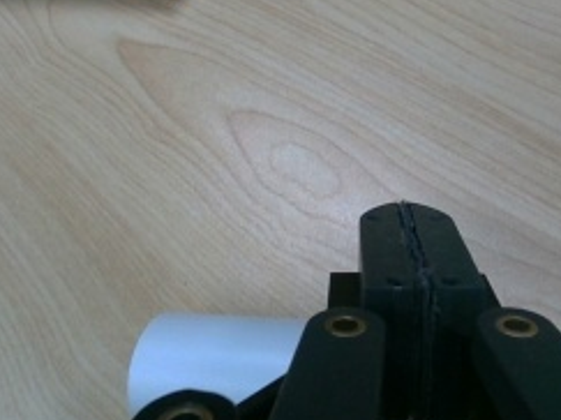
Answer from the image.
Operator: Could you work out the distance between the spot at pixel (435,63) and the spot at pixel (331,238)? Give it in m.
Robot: That's roughly 0.062 meters.
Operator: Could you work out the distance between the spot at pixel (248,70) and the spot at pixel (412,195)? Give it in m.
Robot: That's roughly 0.069 meters.
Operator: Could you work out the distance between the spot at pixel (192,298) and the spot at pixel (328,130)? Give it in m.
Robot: That's roughly 0.060 meters.
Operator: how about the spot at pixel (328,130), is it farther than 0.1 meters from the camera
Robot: Yes
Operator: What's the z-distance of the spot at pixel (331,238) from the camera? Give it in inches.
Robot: The spot at pixel (331,238) sits about 5.2 inches away.
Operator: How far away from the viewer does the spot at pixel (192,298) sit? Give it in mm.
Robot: The camera is 136 millimeters from the spot at pixel (192,298).
